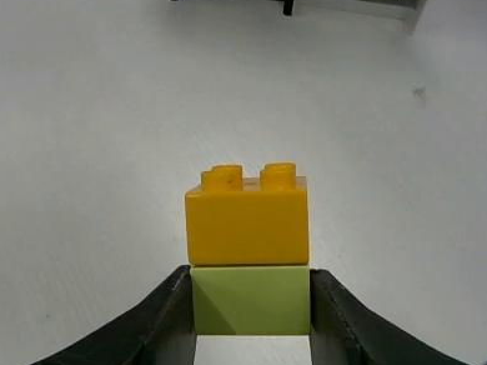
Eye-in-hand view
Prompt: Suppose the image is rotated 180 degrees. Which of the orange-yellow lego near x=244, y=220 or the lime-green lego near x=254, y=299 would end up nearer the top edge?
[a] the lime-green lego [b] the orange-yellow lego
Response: [a]

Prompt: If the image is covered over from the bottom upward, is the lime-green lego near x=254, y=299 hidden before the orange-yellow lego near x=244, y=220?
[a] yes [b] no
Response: [a]

